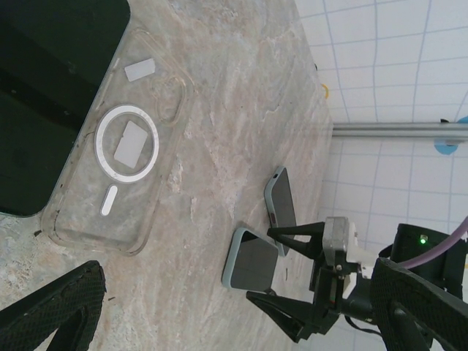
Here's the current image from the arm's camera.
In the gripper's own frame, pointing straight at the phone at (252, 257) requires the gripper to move down.
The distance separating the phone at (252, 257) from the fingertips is 29.0cm.
